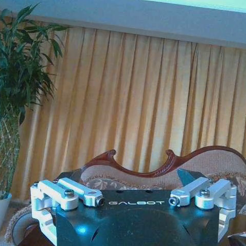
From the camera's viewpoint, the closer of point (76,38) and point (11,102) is point (11,102).
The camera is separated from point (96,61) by 8.5 feet.
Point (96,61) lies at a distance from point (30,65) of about 3.2 feet.
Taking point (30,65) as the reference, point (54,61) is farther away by 2.6 feet.
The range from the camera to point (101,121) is 8.3 feet.
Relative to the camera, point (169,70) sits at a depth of 8.5 feet.
